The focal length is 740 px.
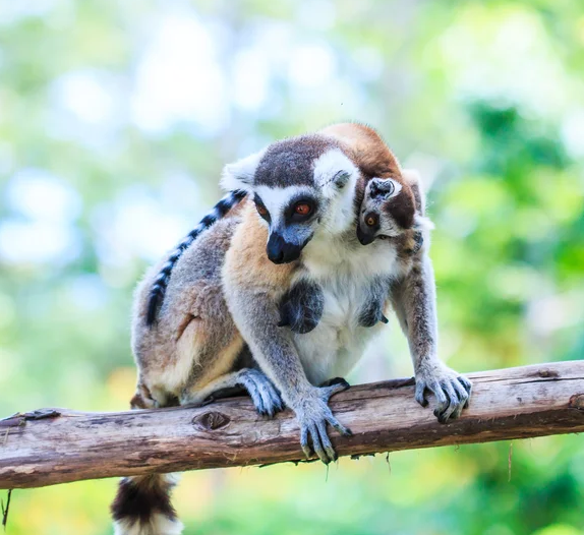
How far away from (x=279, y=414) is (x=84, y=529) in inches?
234

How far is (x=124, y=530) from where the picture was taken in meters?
4.12

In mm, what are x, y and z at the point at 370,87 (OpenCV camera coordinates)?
(1621, -3690, 15142)

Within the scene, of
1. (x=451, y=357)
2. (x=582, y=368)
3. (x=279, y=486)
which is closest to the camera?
(x=582, y=368)

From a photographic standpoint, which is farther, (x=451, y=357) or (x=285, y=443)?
(x=451, y=357)

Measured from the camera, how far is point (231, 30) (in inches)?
632

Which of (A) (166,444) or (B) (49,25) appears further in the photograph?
(B) (49,25)

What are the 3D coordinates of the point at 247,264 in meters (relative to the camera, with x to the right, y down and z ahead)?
(-0.23, -0.01, 3.90)

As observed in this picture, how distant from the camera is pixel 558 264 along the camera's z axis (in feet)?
21.4

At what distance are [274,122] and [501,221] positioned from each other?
8613mm

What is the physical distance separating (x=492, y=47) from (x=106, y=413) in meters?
5.50

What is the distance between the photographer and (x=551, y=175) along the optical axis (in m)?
6.55

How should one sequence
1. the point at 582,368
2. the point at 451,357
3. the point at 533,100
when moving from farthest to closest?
the point at 451,357 → the point at 533,100 → the point at 582,368

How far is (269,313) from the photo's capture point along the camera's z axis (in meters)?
3.89

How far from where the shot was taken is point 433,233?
7169mm

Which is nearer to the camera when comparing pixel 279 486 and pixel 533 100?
pixel 533 100

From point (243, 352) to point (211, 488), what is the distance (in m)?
8.29

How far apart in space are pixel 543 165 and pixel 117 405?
692 cm

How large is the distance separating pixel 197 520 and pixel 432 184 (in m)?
4.83

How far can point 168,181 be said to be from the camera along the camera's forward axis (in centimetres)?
1461

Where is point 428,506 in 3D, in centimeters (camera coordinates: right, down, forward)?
(127, 221, 683)

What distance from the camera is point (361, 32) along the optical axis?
1506cm

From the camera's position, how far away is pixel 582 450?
5.66 meters
